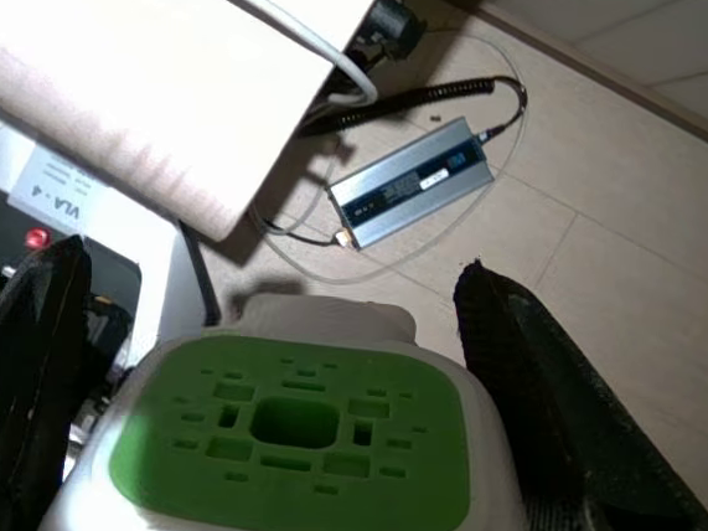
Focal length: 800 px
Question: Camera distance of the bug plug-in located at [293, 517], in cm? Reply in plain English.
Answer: The range from the camera to the bug plug-in located at [293, 517] is 8.2 cm.

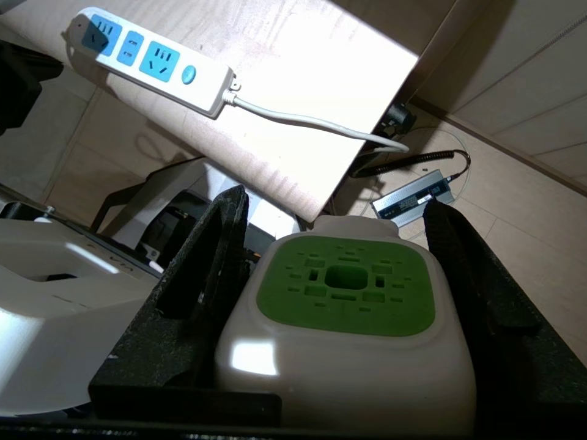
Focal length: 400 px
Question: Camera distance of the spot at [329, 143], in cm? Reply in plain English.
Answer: The range from the camera to the spot at [329, 143] is 41.6 cm.

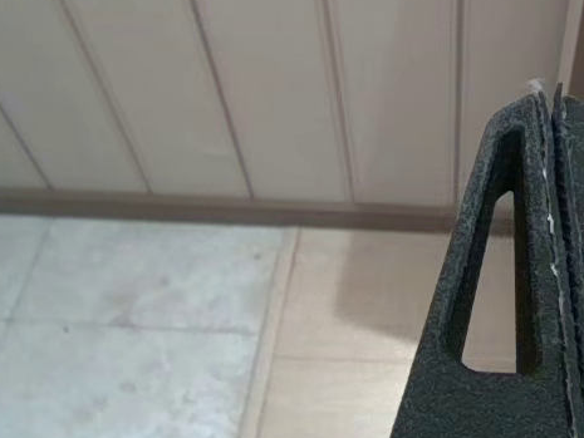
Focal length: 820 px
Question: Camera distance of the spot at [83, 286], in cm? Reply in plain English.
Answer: The range from the camera to the spot at [83, 286] is 111.7 cm.

